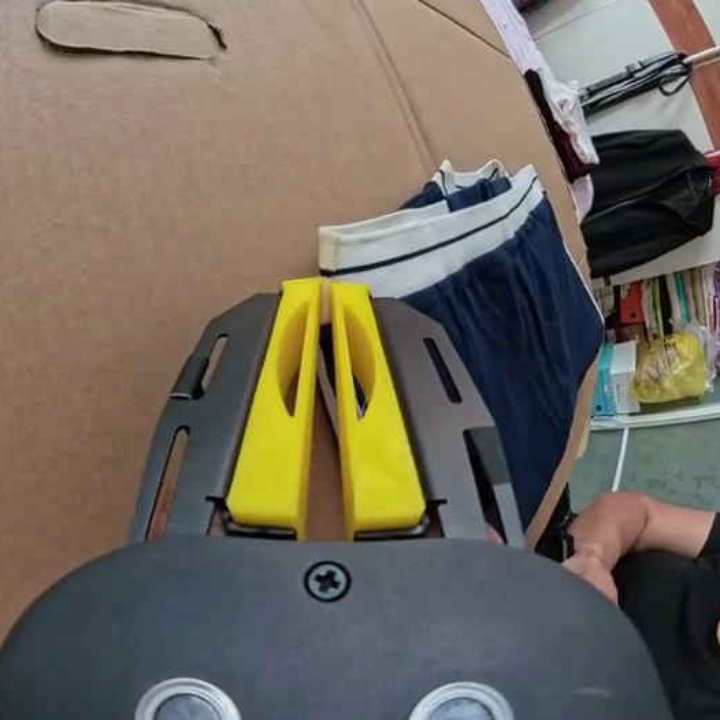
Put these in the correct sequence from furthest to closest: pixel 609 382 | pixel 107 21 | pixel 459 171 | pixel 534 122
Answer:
1. pixel 609 382
2. pixel 534 122
3. pixel 459 171
4. pixel 107 21

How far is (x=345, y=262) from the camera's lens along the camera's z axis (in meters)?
0.235

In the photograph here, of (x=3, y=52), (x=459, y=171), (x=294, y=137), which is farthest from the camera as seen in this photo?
(x=459, y=171)

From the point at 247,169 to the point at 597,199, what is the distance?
2.325 meters

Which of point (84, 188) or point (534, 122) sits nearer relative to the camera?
point (84, 188)

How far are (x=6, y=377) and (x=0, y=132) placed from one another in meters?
0.109

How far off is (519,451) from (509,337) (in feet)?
0.389

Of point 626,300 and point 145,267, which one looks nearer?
point 145,267

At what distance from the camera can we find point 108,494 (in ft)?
0.457

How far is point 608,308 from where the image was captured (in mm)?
2458

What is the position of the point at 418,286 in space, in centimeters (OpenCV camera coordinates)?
(4.4, -5.3, 27.9)

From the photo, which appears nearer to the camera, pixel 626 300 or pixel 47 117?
pixel 47 117

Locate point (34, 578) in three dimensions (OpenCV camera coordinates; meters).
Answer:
(-0.127, 0.099, 0.111)

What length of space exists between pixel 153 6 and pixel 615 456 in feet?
8.848

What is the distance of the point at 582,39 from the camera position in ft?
5.119

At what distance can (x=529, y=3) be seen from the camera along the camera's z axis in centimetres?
150.0

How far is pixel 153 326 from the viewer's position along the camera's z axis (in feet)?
0.521

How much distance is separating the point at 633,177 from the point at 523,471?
7.139 feet

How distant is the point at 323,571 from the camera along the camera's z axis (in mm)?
58

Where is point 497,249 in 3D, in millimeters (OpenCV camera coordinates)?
(146, -109, 378)

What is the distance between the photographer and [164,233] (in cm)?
16.3

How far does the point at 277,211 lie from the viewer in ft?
0.700

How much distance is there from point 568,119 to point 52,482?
4.247 ft
